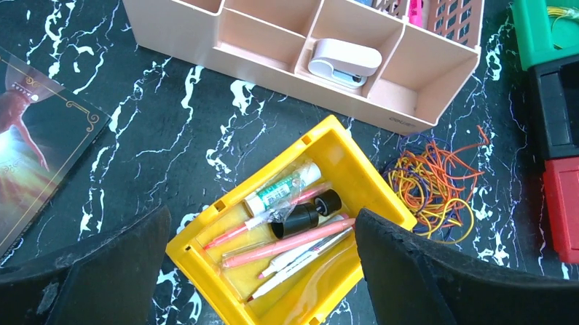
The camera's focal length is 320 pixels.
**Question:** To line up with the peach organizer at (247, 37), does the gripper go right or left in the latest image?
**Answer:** left

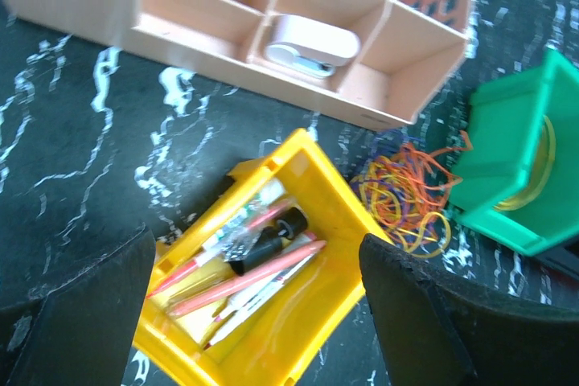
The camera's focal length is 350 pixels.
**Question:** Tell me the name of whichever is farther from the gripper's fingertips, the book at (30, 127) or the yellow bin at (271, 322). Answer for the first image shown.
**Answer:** the book

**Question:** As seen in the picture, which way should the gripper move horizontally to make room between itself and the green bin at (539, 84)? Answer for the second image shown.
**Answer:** left

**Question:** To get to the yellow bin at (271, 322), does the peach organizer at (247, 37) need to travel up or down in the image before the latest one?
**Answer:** down

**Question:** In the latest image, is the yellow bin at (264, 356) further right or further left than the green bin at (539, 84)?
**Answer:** left

